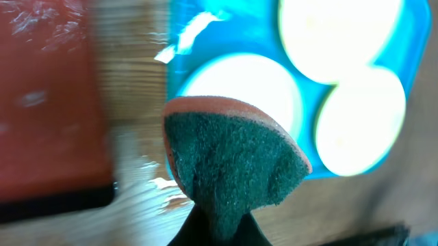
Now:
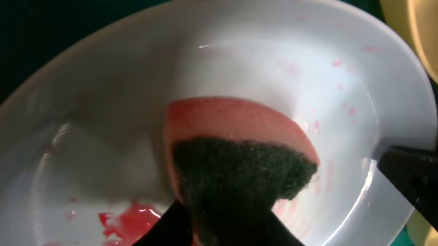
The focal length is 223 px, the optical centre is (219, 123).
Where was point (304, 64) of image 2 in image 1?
[267, 66]
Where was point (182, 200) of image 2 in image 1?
on the gripper
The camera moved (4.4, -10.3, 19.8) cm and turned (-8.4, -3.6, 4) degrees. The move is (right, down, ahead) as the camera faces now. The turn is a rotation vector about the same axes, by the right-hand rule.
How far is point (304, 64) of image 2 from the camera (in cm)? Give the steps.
In image 1: (267, 66)
Lens distortion: small
Without the rotation = (267, 66) rotated by (8.4, 3.6, -4) degrees = (279, 24)
Disparity in y = 24 - 64 = -40 px
Pixels from centre = 24 - 123 = -99 px
Depth = (focal length · move down - pixels from centre · move ahead) / disparity = (223 · (-10.3) - (-99) · 19.8) / (-40) = (-2296.9 - (-1960.2)) / (-40) = -336.7 / (-40) = 8.4 cm
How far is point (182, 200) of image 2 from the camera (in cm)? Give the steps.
In image 1: it moves with the camera, so can't triangulate
Estimated depth ≈ 7.7 cm
